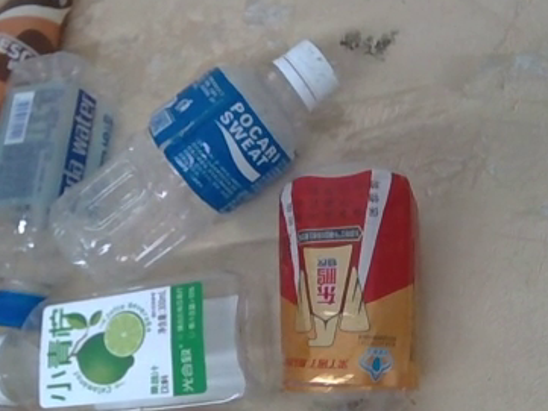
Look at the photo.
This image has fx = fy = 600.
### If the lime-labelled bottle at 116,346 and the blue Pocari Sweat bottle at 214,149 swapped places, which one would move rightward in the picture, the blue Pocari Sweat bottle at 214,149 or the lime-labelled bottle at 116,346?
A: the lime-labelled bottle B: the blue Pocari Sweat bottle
A: the lime-labelled bottle

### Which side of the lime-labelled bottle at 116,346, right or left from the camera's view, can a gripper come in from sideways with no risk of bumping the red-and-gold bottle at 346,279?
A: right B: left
B: left

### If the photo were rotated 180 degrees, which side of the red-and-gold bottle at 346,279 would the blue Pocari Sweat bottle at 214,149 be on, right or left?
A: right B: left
A: right

